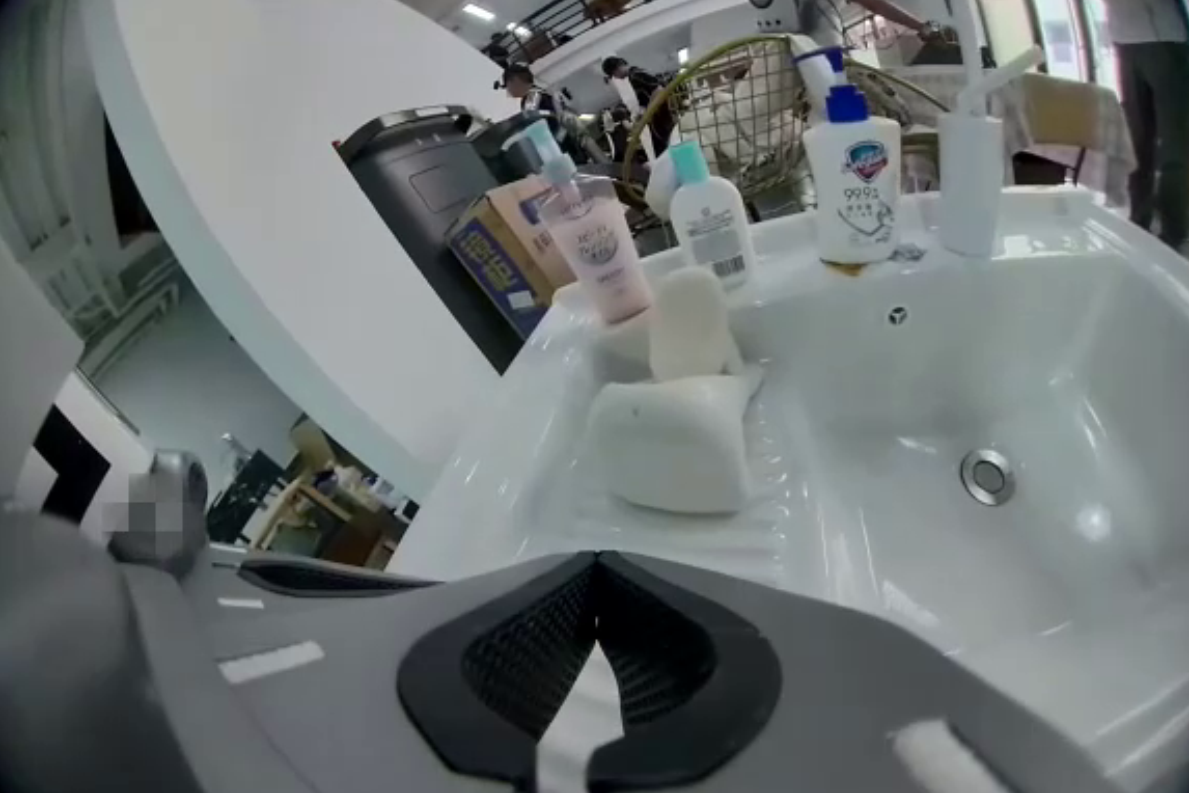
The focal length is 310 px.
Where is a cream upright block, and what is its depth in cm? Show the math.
Pixel: (689, 324)
Opposite edges: (647, 326), (727, 316)
Size in the image = √((727 − 647)² + (326 − 316)²) = 81 px
True size ≈ 6.1 cm
Depth = focal length × true size ÷ size in the image = 310 × 6.1 ÷ 81 = 23.3 cm
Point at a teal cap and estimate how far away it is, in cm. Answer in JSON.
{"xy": [687, 162], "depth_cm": 21.0}
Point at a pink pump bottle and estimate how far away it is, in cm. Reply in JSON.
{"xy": [606, 252], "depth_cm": 27.2}
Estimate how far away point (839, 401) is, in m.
0.200
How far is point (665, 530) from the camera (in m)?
0.183
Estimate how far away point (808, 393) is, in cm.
21.7
